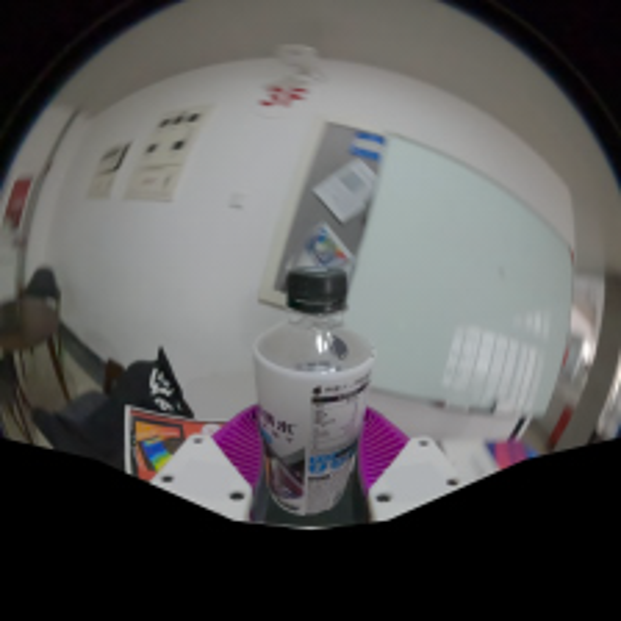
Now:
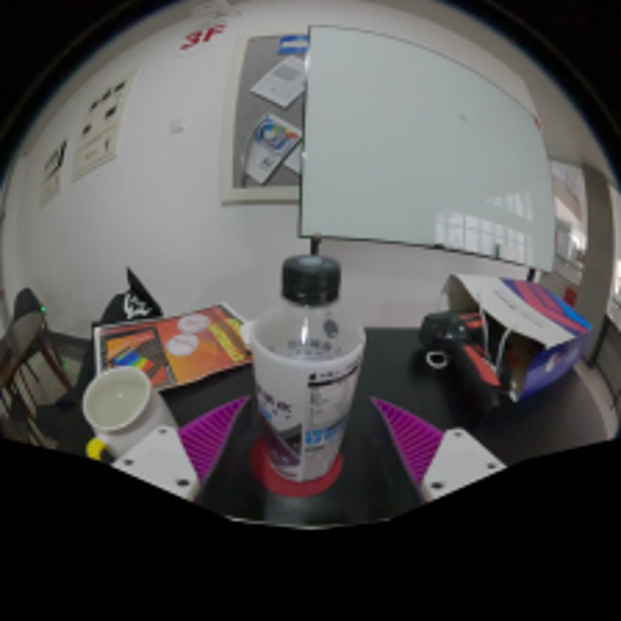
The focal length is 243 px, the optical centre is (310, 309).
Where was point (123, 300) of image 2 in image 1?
[150, 373]
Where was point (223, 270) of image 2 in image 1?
[241, 359]
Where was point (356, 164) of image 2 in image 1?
[390, 319]
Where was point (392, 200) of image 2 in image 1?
[412, 358]
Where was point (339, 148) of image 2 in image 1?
[380, 300]
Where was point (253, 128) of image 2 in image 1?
[307, 236]
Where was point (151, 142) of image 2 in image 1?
[208, 205]
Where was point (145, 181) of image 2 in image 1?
[193, 244]
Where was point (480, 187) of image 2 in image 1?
[496, 347]
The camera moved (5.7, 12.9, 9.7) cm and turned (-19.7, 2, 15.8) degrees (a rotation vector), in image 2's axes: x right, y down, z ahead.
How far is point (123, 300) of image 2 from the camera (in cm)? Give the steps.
Match in image 1: (150, 373)
Lens distortion: too large to triangulate
Depth by eye ≈ 50.4 cm
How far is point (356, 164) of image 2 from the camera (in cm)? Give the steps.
Match in image 1: (390, 319)
Lens distortion: too large to triangulate
Depth by eye ≈ 57.6 cm
